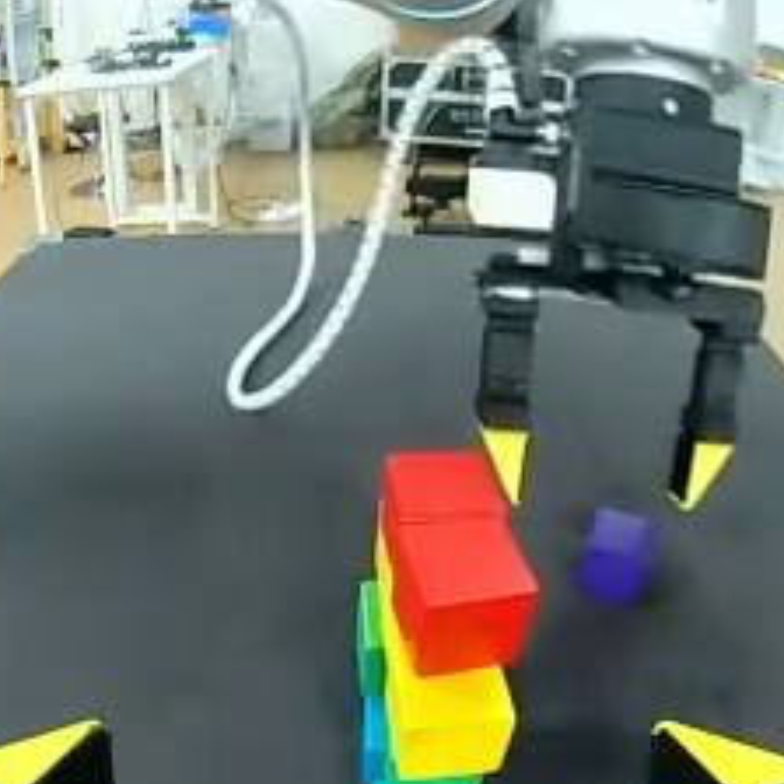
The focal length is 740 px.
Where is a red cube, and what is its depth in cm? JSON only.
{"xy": [467, 589], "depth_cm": 18.7}
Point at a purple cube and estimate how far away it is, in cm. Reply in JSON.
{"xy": [621, 544], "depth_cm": 33.1}
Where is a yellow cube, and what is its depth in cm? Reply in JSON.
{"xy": [449, 719], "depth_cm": 19.2}
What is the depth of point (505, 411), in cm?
32.3
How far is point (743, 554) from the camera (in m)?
0.37
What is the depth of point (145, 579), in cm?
33.1
